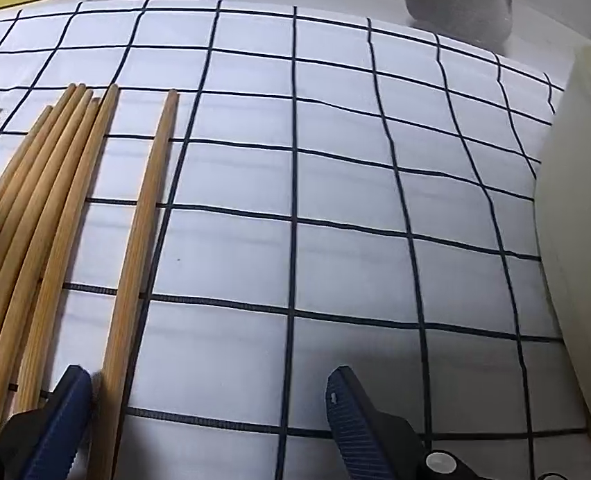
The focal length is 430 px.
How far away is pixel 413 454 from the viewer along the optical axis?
77 mm

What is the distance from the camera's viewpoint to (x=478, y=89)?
0.807 ft

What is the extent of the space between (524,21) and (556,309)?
36.0 cm

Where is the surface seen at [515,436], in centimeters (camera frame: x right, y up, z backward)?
(8.1, -6.5, -12.5)

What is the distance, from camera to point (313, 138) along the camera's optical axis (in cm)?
19.2

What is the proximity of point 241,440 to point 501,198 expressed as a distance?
0.540 feet

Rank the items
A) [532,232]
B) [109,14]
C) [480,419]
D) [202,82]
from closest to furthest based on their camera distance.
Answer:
[480,419] < [532,232] < [202,82] < [109,14]

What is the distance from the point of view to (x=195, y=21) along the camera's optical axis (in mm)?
229

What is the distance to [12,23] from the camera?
217 mm

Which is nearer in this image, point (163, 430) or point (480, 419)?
point (163, 430)

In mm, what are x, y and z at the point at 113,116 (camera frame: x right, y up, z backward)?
(-83, 60, -181)

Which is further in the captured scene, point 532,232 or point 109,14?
point 109,14

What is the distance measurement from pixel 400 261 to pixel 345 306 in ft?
0.104

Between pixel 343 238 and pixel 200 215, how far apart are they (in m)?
0.054

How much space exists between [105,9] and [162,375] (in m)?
0.236

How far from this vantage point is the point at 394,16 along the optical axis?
32.1 cm

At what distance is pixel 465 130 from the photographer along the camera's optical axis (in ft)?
0.738

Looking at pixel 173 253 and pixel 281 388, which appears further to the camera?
pixel 173 253

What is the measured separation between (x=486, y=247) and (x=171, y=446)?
0.146 meters

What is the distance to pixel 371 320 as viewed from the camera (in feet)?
0.462

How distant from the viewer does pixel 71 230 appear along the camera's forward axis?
0.137 meters

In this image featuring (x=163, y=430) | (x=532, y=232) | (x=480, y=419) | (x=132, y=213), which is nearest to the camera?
(x=163, y=430)

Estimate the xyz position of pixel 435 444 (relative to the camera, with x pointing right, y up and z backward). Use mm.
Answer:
(47, -62, -119)
